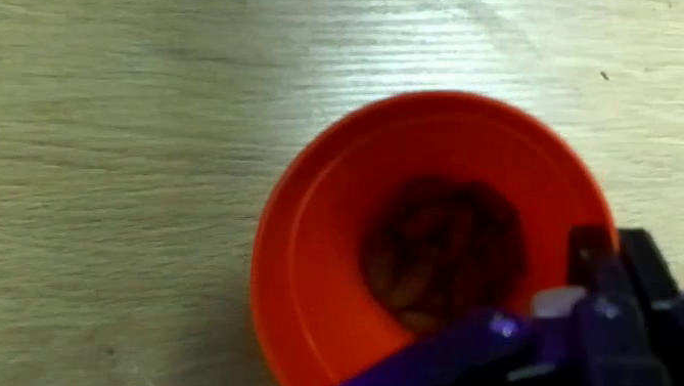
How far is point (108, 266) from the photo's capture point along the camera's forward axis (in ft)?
0.91

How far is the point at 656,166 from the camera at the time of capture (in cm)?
29.7

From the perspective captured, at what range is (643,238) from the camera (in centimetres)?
15.3

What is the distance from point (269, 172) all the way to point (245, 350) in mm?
65

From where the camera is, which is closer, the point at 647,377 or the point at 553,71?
the point at 647,377

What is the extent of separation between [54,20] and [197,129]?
2.41 inches

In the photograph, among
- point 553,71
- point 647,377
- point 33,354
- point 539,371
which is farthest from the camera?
point 553,71

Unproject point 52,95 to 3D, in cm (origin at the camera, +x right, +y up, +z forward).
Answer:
(-9.9, 3.4, 28.2)

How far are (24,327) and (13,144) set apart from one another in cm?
6.2

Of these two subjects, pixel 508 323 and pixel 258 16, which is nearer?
pixel 508 323

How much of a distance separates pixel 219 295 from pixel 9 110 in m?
0.10

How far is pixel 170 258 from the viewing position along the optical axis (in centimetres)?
27.8

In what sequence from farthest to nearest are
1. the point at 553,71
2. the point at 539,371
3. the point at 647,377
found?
the point at 553,71, the point at 539,371, the point at 647,377

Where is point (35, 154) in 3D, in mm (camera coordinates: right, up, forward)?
(-104, 13, 279)

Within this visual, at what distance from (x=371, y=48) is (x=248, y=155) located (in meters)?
0.06

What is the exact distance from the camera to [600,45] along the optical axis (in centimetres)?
30.2

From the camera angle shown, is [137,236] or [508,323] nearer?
[508,323]

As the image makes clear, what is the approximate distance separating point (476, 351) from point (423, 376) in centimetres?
1.0

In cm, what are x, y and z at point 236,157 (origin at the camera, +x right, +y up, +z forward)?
(-3.7, 1.3, 28.4)

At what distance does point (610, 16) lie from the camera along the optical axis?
30.4 centimetres

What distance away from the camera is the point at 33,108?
0.28 meters

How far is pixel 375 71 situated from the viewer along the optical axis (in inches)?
11.51

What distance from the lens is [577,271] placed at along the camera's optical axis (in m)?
0.15
